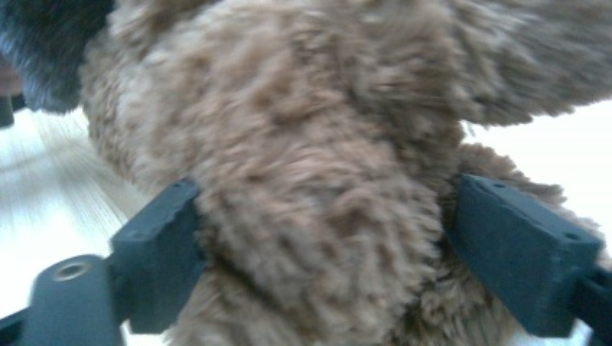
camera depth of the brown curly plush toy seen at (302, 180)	7 cm
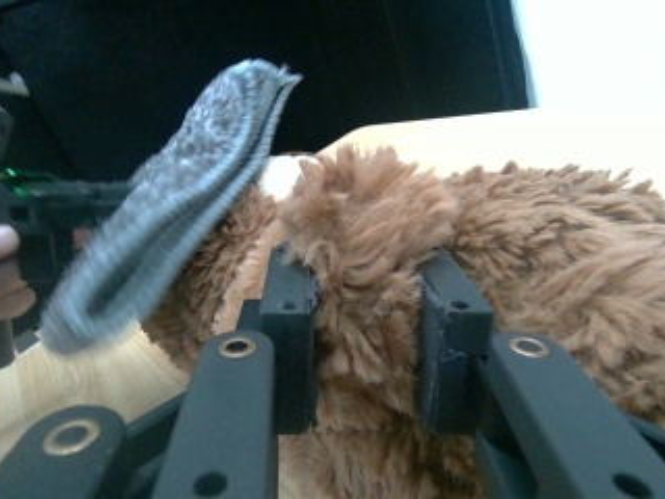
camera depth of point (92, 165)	110 cm
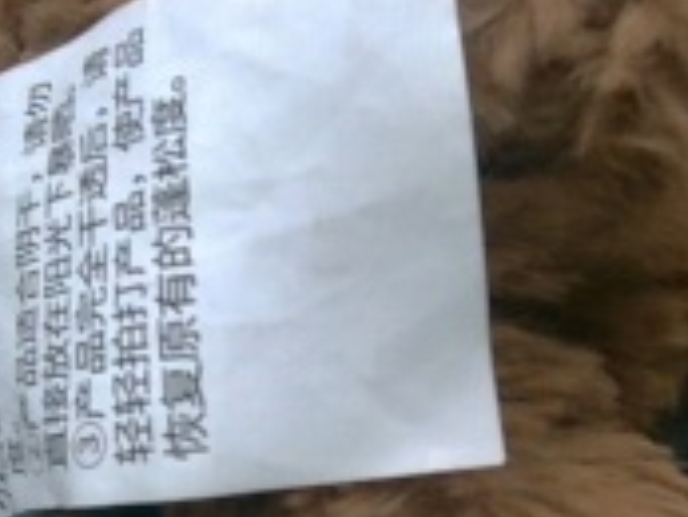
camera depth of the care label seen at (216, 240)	7 cm
